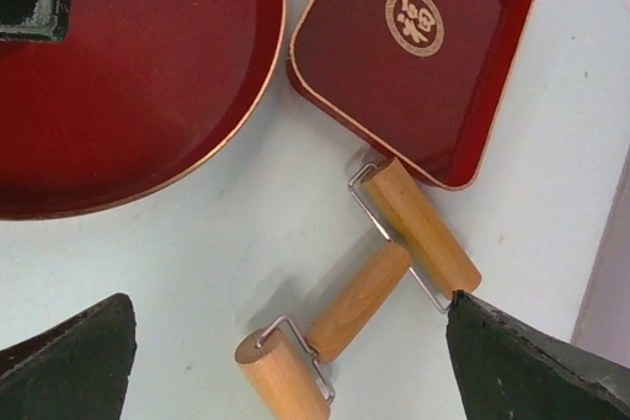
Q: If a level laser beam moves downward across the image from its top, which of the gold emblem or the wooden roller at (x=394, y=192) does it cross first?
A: the gold emblem
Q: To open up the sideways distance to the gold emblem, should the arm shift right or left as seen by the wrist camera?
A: left
